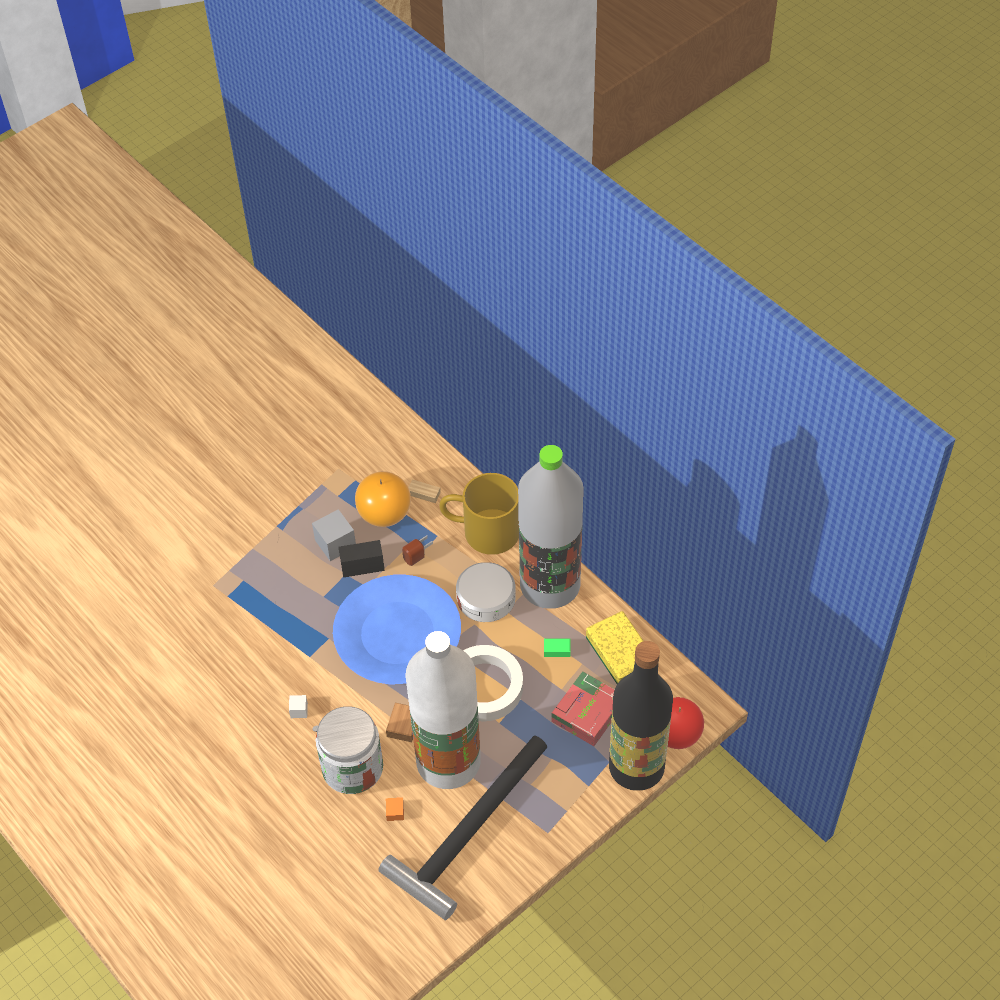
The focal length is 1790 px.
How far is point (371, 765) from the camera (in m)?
2.364
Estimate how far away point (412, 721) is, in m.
2.308
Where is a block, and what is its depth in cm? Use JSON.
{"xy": [298, 706], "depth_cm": 246.2}
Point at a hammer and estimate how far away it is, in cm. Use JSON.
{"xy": [460, 837], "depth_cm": 234.1}
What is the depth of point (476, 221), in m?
2.955
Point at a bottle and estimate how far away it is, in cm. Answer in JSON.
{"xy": [444, 713], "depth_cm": 223.9}
